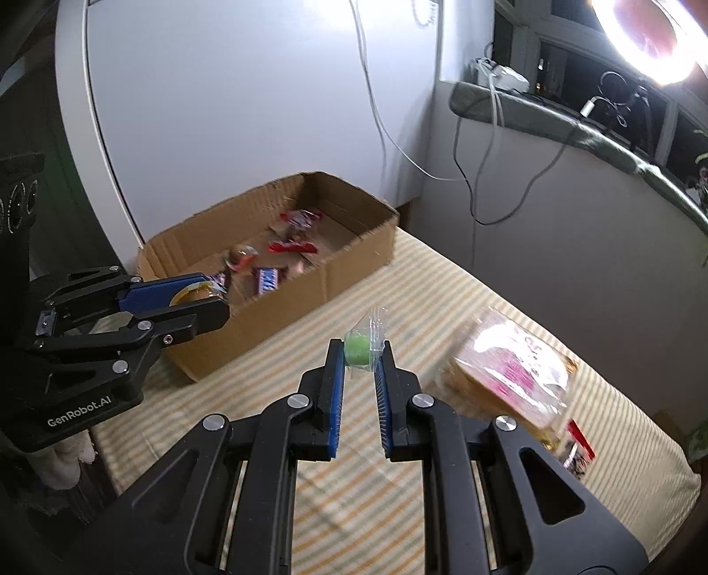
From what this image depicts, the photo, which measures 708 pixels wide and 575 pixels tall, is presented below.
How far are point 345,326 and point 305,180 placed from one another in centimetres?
21.9

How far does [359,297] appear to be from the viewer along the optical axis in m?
0.28

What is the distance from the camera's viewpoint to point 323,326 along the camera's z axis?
25.2 cm

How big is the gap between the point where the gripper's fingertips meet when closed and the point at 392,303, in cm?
14.7

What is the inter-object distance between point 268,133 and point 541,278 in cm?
61.3

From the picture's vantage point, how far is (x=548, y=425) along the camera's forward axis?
0.478 ft

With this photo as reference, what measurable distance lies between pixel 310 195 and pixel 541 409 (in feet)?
1.23

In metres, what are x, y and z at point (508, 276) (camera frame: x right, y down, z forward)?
(0.371, -0.007, 0.590)

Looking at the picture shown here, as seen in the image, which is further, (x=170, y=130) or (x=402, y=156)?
(x=402, y=156)

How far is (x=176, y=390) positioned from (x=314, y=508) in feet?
0.51

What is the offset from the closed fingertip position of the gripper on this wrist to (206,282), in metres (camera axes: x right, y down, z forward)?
(-0.087, -0.035, 0.012)

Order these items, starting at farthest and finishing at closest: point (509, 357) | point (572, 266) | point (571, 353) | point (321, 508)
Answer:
point (572, 266) → point (571, 353) → point (509, 357) → point (321, 508)

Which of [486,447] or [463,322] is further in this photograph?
[463,322]

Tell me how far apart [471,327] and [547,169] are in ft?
1.35

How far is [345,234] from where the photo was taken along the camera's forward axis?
0.34 meters

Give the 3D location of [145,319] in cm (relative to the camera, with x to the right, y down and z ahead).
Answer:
(-9.5, 1.8, 9.6)

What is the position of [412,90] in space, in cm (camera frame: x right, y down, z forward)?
(11.7, -38.8, 45.4)

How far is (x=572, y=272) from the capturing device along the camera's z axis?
17.66 inches

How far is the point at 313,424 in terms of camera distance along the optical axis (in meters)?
0.07

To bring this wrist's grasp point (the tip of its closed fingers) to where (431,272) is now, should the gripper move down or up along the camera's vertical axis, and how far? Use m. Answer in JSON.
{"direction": "up", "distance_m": 0.044}

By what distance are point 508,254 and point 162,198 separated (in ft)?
2.20

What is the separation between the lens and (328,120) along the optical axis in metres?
0.38

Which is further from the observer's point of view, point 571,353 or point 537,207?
point 537,207

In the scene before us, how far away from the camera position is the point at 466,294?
277 millimetres

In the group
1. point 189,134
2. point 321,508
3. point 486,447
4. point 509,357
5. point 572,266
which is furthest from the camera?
point 572,266

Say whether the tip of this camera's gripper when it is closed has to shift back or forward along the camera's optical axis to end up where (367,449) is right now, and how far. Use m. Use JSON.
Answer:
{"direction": "forward", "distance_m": 0.044}

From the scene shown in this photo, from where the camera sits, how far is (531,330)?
0.24 metres
